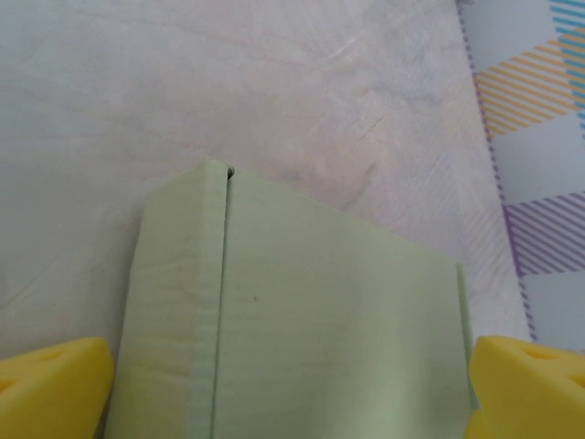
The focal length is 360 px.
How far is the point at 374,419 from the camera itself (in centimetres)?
11.1

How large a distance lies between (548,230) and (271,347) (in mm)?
456

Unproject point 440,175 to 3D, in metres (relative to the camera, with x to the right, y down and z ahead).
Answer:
(0.122, -0.036, 0.286)

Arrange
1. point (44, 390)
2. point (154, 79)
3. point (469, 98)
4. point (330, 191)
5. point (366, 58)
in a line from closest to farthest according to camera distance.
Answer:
point (44, 390) → point (154, 79) → point (330, 191) → point (366, 58) → point (469, 98)

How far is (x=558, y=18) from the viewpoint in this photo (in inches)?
15.85

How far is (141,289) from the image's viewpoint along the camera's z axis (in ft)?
0.316

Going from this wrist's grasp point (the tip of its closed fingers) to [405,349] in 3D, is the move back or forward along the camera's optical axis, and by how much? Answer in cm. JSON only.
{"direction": "forward", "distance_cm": 3.9}

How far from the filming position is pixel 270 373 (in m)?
0.086

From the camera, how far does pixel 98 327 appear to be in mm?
101

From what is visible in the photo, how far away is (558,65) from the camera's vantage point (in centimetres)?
40.5

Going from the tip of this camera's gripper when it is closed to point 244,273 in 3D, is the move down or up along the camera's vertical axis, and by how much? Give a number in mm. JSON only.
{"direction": "up", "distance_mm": 22}

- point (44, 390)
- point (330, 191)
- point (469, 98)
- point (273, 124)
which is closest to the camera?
point (44, 390)

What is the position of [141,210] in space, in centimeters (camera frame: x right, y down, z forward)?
(-4.7, -0.3, 11.6)

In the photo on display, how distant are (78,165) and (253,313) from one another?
6.9 cm

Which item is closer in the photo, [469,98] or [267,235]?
[267,235]

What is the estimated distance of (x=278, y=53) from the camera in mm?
177

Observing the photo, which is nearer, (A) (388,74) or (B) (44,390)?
(B) (44,390)

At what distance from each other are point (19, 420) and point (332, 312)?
7.6cm

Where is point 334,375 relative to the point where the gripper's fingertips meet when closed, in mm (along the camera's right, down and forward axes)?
(13, 9, 9)

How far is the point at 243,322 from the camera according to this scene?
84mm

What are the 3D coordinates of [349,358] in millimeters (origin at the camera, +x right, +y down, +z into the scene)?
(19, 42, 109)

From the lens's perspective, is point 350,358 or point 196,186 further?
point 350,358

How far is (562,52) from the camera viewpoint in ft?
1.317

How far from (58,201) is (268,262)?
0.062 metres

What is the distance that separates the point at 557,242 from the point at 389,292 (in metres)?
0.395

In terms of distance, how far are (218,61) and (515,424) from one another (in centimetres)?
15.3

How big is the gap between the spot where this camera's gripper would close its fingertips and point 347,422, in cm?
3.0
